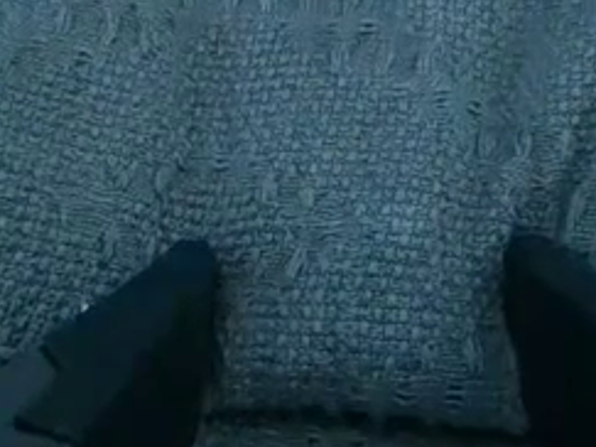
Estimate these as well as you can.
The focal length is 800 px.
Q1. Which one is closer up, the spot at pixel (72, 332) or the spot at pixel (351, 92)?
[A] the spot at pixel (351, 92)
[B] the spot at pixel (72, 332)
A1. B

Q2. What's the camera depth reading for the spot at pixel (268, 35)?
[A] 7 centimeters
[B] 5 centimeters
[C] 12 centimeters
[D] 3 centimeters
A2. C

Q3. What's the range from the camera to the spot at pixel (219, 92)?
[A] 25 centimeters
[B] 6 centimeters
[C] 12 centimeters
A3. C

